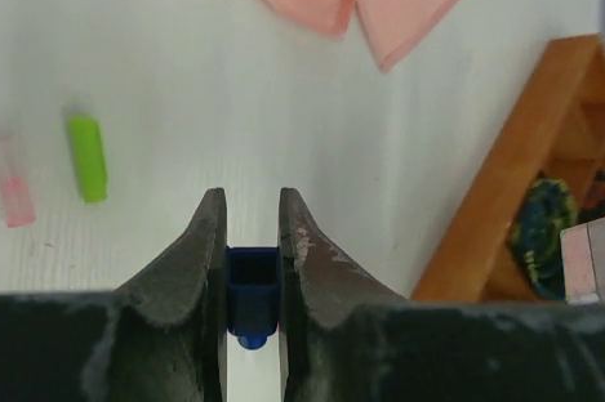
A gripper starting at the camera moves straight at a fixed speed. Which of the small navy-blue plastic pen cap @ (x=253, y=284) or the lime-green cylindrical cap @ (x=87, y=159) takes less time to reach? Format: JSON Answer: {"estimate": "the small navy-blue plastic pen cap"}
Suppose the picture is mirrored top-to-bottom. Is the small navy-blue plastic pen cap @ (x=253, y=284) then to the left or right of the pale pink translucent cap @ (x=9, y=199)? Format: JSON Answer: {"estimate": "right"}
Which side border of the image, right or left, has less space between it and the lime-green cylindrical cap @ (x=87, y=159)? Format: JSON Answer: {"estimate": "left"}
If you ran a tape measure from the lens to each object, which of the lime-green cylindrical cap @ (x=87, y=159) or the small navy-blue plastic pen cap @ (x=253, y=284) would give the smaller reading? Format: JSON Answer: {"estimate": "the small navy-blue plastic pen cap"}
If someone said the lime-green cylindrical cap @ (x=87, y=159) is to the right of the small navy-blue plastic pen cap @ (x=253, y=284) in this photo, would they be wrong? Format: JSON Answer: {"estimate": "yes"}
